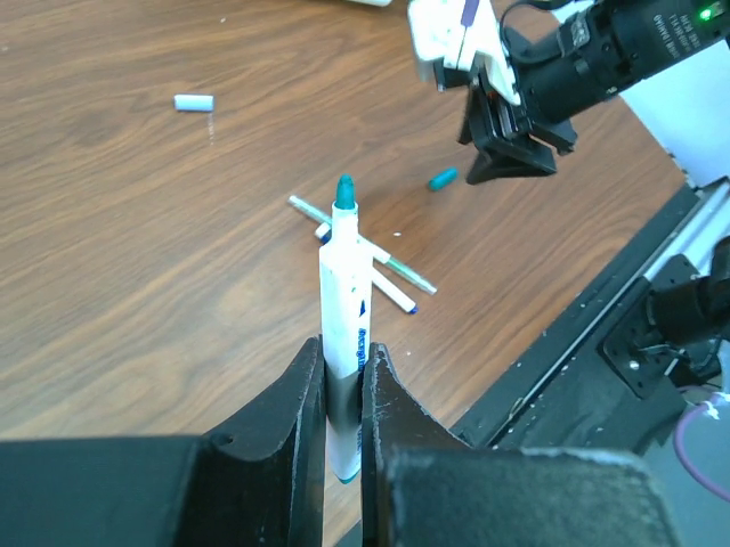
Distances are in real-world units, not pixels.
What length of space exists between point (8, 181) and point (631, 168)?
0.657m

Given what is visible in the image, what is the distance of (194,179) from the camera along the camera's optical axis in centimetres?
36.7

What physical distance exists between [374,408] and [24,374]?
30.2 centimetres

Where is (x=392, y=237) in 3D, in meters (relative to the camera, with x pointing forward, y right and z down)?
(0.414, 0.019, -0.037)

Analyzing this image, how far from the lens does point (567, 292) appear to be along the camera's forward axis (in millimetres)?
466

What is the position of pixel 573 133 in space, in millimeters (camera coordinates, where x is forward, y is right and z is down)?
(328, 149, -107)

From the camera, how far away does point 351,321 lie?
0.107 m

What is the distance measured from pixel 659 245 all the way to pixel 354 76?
41.9cm

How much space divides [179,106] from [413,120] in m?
0.229

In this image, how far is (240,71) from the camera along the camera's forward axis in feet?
1.364

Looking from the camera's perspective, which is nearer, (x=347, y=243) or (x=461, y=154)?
(x=347, y=243)

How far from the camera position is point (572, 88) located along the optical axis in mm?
281

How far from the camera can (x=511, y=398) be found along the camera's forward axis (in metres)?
0.403

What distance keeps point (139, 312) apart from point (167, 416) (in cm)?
7.7

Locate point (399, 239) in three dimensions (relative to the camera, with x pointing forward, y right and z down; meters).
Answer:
(0.416, 0.026, -0.035)

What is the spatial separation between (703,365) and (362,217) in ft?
1.358

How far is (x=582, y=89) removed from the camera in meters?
0.279

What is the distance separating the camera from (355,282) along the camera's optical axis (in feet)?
0.328

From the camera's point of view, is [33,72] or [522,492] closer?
[522,492]

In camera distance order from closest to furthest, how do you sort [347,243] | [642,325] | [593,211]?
[347,243], [642,325], [593,211]

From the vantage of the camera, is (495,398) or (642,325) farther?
(642,325)

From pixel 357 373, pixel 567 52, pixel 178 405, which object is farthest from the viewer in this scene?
pixel 178 405

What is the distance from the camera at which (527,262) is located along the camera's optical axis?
0.460m
